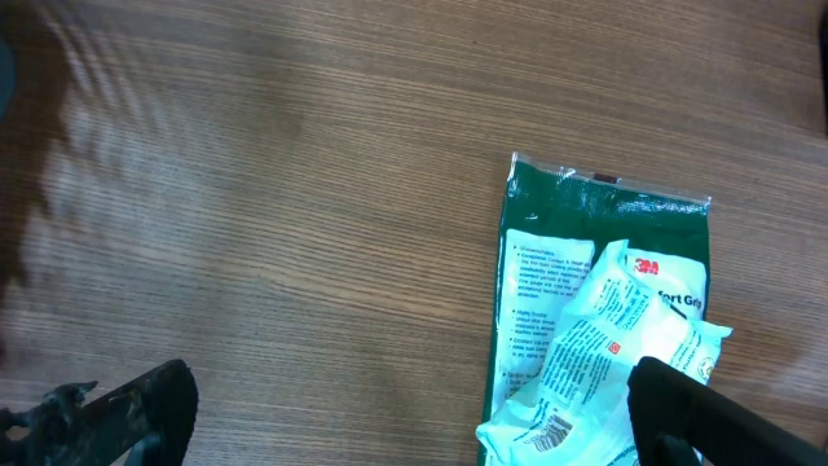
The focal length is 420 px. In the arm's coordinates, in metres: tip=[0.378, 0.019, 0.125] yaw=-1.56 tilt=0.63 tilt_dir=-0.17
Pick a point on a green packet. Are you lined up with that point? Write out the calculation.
Green packet: pixel (573, 209)
Spot straight below the gripper: (380, 337)
Gap right in the picture ≈ 0.113 m
Gap up in the picture ≈ 0.075 m
Picture right, in the arm's axes = (cos(yaw), sin(yaw)) = (cos(-1.56), sin(-1.56)) = (0.011, -1.000)
Picture up, in the arm's axes = (-sin(yaw), cos(yaw)) = (1.000, 0.011)
Move = gap right × picture right + gap up × picture up = 0.113 × (0.011, -1.000) + 0.075 × (1.000, 0.011) = (0.076, -0.112) m
Target = tip + move = (0.378, 0.019) + (0.076, -0.112) = (0.454, -0.093) m
Distance to move = √(0.076² + (-0.112)²) = 0.135 m
Lined up (within 0.02 m)? 0.135 ≥ 0.02, so no
